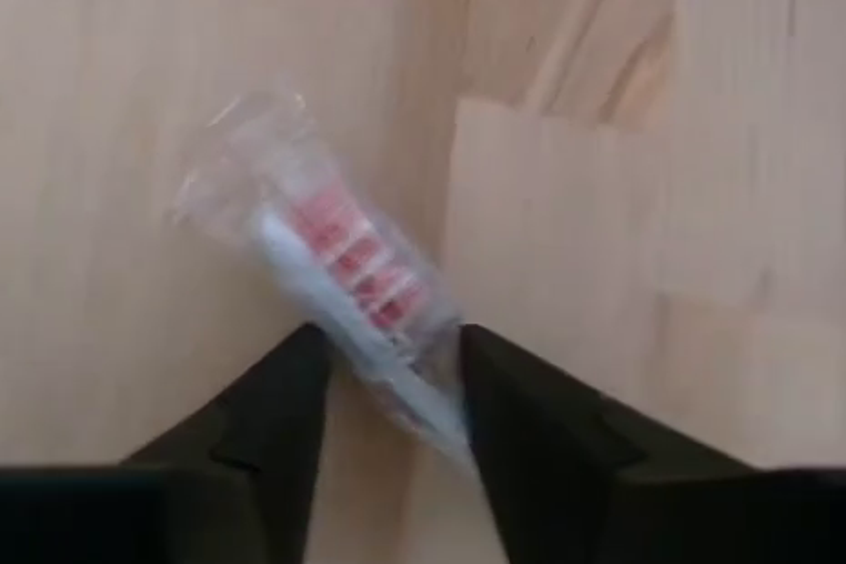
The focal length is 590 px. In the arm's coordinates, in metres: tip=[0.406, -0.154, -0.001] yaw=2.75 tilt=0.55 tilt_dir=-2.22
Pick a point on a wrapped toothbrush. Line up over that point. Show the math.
Wrapped toothbrush: pixel (333, 270)
Going straight down, the gripper lands at: (394, 355)
Error right in the picture ≈ -0.012 m
Error up in the picture ≈ 0.014 m
Picture right, in the arm's axes = (cos(yaw), sin(yaw)) = (cos(2.75), sin(2.75)) = (-0.924, 0.382)
Picture up, in the arm's axes = (-sin(yaw), cos(yaw)) = (-0.382, -0.924)
Move = error right × picture right + error up × picture up = -0.012 × (-0.924, 0.382) + 0.014 × (-0.382, -0.924) = (0.006, -0.018) m
New position = tip + move = (0.406, -0.154) + (0.006, -0.018) = (0.412, -0.172) m
Length of the move = √(0.006² + (-0.018)²) = 0.019 m
Lined up to begin with (within 0.02 m)? 0.019 < 0.02, so yes
